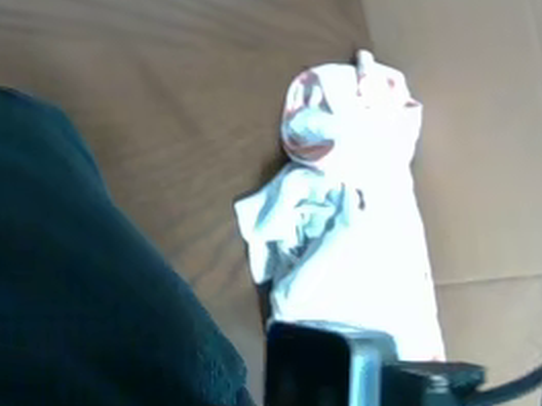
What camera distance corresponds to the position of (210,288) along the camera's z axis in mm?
478

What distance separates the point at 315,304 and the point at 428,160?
342 millimetres

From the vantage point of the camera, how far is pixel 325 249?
528 millimetres

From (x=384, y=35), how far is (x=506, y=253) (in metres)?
0.286

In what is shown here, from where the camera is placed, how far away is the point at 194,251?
469 millimetres

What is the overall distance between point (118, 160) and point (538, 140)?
509mm

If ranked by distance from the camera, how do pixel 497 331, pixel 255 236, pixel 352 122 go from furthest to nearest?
pixel 497 331, pixel 352 122, pixel 255 236

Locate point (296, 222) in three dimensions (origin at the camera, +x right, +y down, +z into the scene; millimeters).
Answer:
(18, 15, 532)

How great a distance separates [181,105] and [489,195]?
433 mm

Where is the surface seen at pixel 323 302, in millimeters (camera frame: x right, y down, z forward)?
(38, 78, 537)

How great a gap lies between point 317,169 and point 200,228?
5.24 inches

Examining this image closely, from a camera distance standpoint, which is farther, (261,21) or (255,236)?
(261,21)

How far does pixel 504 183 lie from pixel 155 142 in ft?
1.527

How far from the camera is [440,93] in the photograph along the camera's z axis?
79.9 cm

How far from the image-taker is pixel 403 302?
2.143ft

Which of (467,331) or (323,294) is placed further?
(467,331)

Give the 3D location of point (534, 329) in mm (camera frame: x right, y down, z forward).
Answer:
(282, 137, 778)

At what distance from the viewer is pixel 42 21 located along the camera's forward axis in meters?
0.378

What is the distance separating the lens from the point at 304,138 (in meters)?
0.593

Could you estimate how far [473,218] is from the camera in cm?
79.5

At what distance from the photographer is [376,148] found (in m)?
0.674

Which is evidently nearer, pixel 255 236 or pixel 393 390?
pixel 393 390

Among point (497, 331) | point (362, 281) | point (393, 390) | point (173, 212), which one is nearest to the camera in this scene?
point (393, 390)
